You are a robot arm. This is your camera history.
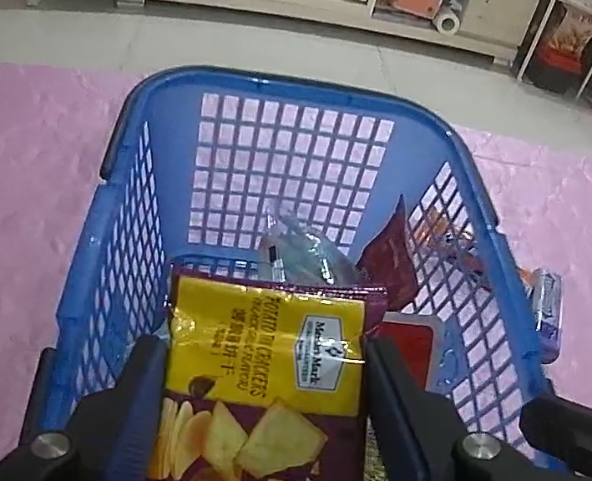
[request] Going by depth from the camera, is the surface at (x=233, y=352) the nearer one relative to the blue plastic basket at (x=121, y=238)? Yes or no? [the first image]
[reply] Yes.
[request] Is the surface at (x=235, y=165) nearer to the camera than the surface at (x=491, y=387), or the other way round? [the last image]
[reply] The surface at (x=491, y=387).
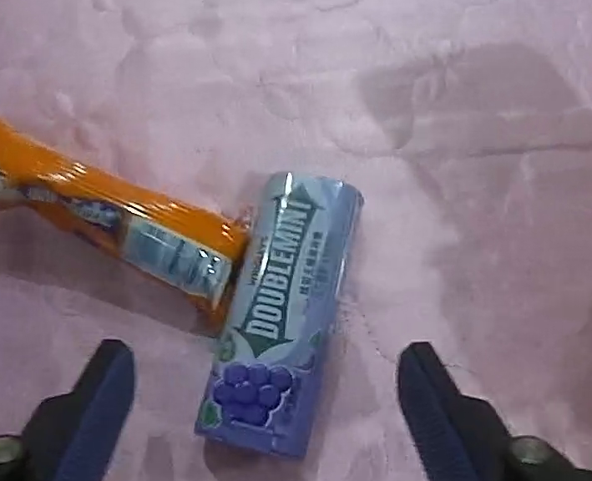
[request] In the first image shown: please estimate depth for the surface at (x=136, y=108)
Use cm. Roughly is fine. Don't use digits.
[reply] Twenty-two centimetres.
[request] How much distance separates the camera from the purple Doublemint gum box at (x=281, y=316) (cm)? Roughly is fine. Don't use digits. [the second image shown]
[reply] Thirteen centimetres.
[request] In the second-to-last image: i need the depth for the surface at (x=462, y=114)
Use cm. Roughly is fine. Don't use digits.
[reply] One hundred thirty-three centimetres.
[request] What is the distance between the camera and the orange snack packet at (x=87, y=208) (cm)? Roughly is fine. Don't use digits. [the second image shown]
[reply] Fourteen centimetres.
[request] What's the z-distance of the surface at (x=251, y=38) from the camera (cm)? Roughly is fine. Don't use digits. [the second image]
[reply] Nineteen centimetres.
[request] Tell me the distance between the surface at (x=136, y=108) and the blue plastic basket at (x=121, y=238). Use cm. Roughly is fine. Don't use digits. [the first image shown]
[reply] Six centimetres.
